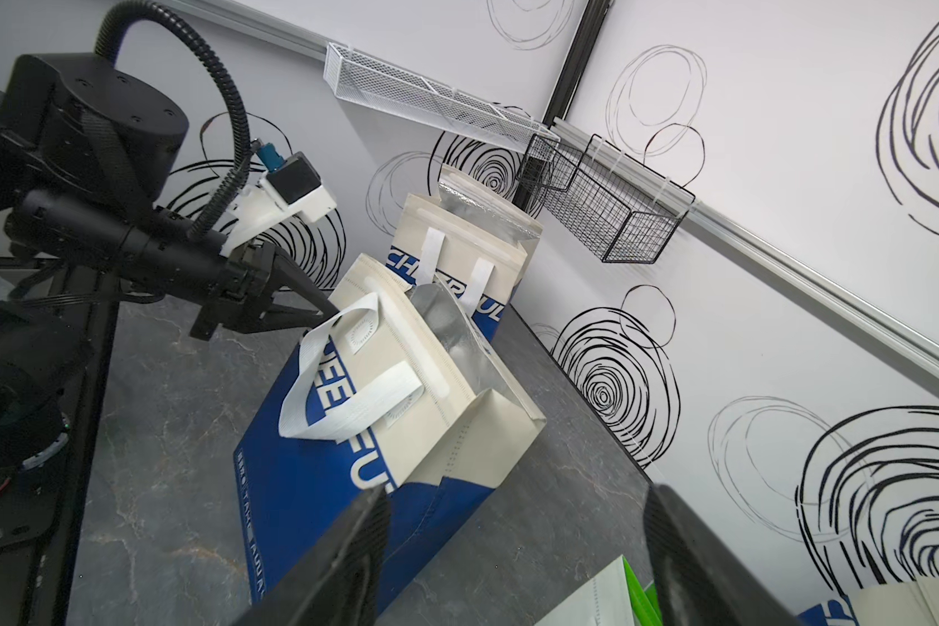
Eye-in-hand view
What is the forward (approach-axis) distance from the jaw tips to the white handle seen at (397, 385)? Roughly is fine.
About 174 millimeters, forward only.
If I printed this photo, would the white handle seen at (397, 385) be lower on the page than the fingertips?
No.
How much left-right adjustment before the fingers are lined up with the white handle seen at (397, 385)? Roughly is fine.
Should be 100 millimeters to the left.
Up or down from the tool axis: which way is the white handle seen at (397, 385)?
Shift down.
